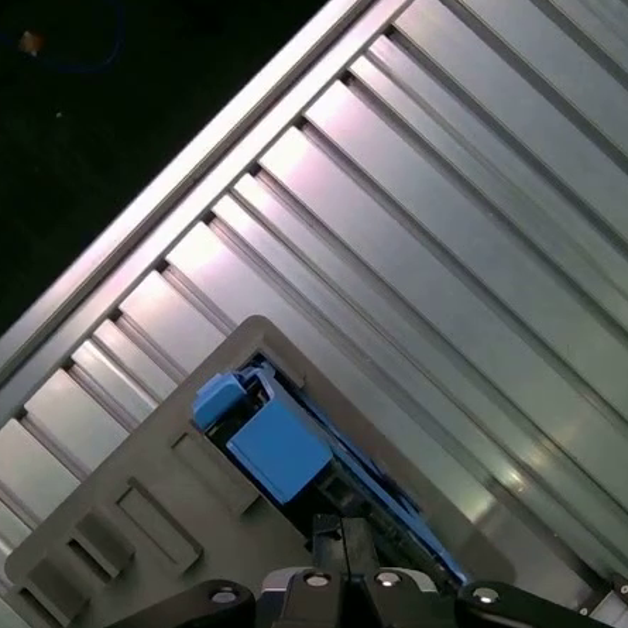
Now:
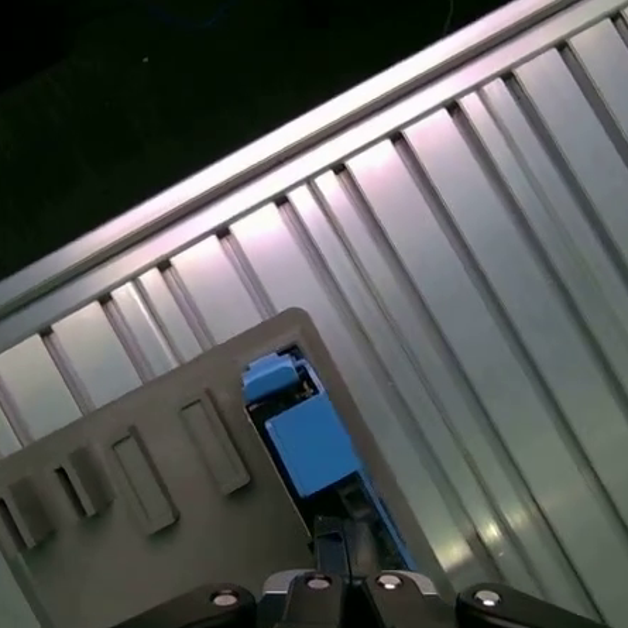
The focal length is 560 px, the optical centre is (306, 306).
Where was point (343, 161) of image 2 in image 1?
[257, 160]
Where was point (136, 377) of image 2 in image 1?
[121, 429]
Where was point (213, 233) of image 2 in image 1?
[153, 269]
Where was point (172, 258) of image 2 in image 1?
[121, 305]
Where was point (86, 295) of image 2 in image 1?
[50, 365]
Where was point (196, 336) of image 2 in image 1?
[167, 372]
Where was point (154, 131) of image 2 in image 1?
[91, 182]
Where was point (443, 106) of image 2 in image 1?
[337, 78]
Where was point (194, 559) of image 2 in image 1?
hidden
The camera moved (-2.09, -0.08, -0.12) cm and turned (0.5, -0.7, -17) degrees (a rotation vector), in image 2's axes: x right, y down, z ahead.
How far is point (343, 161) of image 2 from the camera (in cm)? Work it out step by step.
In image 1: (257, 160)
Lens distortion: small
With the camera's turn undone = (257, 160) rotated by (-0.5, 0.7, 17) degrees = (308, 158)
Parallax in x = 308 − 343 = -35 px
Pixels from centre = 308 − 306 = 2 px
Depth = (focal length × move right − pixels from centre × move ahead) ÷ parallax = (560 × (-2.09) − 2 × (-0.12)) ÷ (-35) = (-1170.4 − (-0.24)) ÷ (-35) = -1170.16 ÷ (-35) = 33.4 cm
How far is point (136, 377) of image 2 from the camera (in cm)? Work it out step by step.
In image 1: (121, 429)
Lens distortion: small
With the camera's turn undone = (121, 429) rotated by (-0.5, 0.7, 17) degrees = (100, 375)
Parallax in x = 100 − 136 = -36 px
Pixels from centre = 100 − 306 = -206 px
Depth = (focal length × move right − pixels from centre × move ahead) ÷ parallax = (560 × (-2.09) − (-206) × (-0.12)) ÷ (-36) = (-1170.4 − 24.72) ÷ (-36) = -1195.12 ÷ (-36) = 33.2 cm
